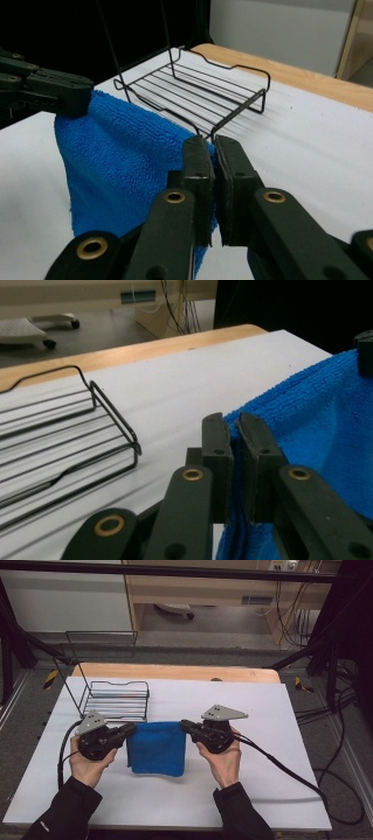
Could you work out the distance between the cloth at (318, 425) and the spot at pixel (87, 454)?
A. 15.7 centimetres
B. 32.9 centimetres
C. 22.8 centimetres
C.
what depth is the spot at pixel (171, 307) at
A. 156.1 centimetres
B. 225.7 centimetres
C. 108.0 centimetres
A.
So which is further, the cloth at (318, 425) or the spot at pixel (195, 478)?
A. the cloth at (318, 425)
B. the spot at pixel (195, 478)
A.
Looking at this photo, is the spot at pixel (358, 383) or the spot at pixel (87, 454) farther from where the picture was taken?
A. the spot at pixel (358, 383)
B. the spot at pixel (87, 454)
B.
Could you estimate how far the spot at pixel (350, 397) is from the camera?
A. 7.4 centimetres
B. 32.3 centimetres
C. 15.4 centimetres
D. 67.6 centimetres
C.
